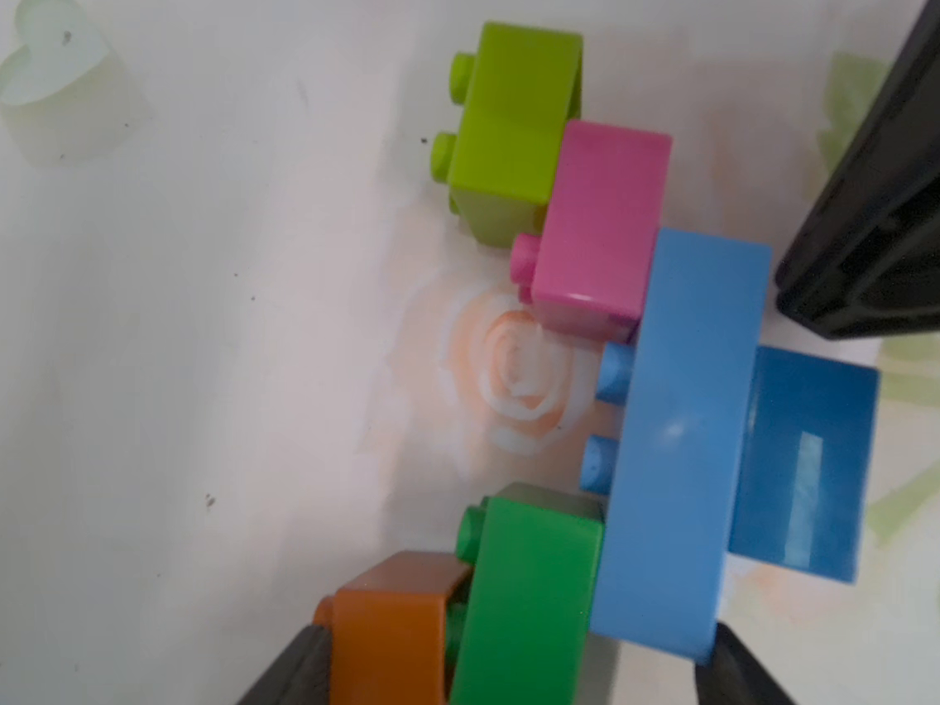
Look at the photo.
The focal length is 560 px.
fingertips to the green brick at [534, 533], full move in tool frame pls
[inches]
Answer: right by 0.1 inches; up by 0.8 inches; forward by 0.3 inches
